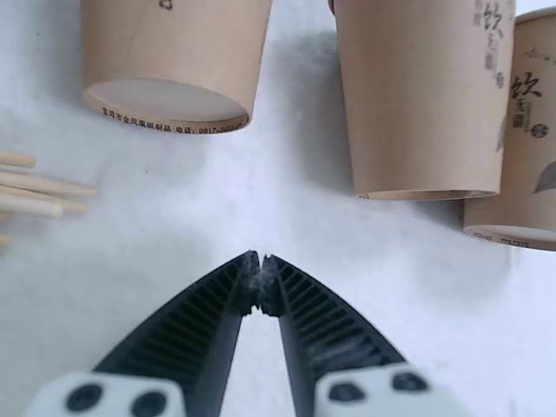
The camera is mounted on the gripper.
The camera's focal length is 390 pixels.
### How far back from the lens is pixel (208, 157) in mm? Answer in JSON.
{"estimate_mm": 177}

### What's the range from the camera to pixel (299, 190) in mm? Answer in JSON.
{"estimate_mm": 189}

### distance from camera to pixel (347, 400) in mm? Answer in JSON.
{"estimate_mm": 76}

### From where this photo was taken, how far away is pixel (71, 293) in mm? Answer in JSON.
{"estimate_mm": 150}

